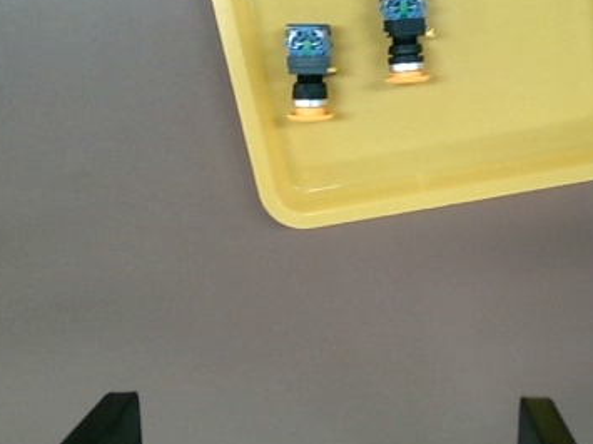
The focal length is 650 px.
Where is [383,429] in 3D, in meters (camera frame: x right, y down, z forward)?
(0.088, 0.206, 0.650)

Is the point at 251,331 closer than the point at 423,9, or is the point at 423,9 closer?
the point at 423,9

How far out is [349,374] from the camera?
63.4 centimetres

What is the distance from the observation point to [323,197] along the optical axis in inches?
22.55

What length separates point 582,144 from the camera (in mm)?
530

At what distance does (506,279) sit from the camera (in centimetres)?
58.0

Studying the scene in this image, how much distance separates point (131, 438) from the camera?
156 millimetres

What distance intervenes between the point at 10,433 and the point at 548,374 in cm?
54.3

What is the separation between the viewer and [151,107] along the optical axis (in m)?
0.574

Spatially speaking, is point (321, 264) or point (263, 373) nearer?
point (321, 264)

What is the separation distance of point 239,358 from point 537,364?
28.6 cm

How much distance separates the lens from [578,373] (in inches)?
23.64

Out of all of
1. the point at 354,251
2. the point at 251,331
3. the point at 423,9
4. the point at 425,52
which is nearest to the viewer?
the point at 423,9

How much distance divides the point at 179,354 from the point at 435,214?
11.13 inches

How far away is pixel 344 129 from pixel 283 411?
11.44 inches

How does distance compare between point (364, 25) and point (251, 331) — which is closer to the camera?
point (364, 25)

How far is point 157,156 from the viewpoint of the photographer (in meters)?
0.588

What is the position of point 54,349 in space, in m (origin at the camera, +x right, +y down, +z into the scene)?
(-0.232, 0.123, 0.670)

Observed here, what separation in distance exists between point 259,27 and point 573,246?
0.336 m

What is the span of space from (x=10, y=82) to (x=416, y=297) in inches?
15.97

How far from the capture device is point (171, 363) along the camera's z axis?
657 millimetres

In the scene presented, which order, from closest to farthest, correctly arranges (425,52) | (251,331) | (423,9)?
(423,9) → (425,52) → (251,331)

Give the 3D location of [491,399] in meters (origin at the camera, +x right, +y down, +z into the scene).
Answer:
(0.191, 0.173, 0.622)
